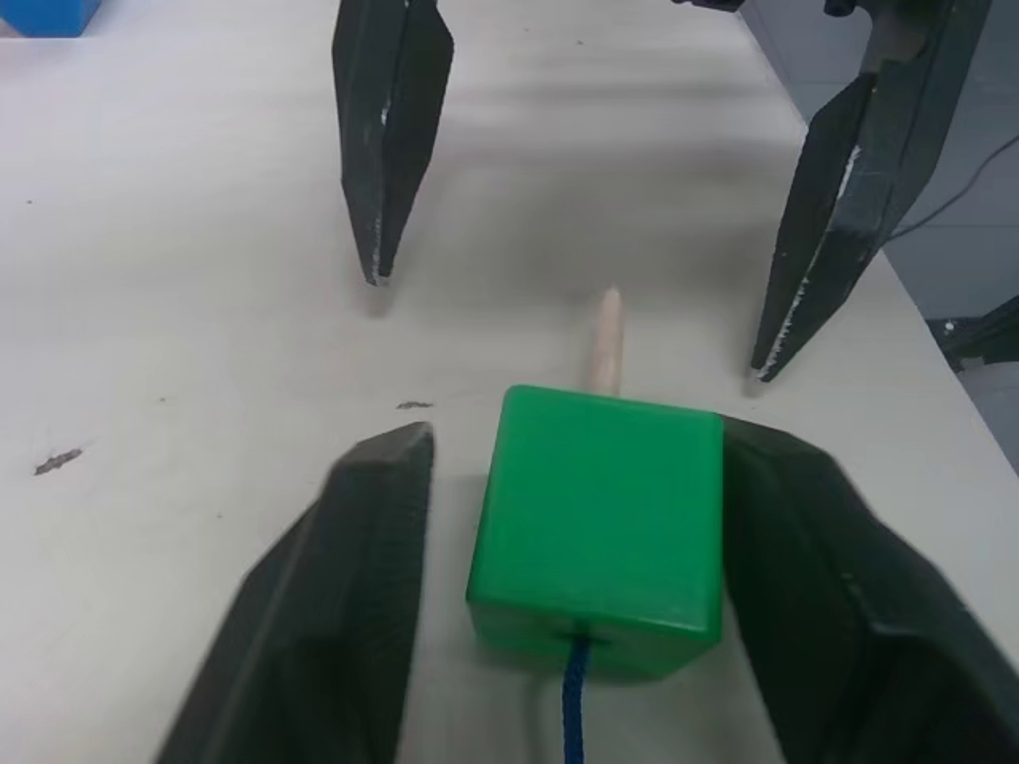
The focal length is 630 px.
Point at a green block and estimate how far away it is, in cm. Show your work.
Location: (599, 545)
Endpoints: (483, 515), (719, 551)
Apparent size = sqrt((719 - 483)^2 + (551 - 515)^2) = 239 px
Physical size: about 2.8 cm
Distance = focal length * physical size / apparent size = 630 * 2.8 / 239 = 7.4 cm
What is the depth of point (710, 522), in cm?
7.4
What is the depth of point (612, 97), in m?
0.168
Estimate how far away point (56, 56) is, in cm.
18.2
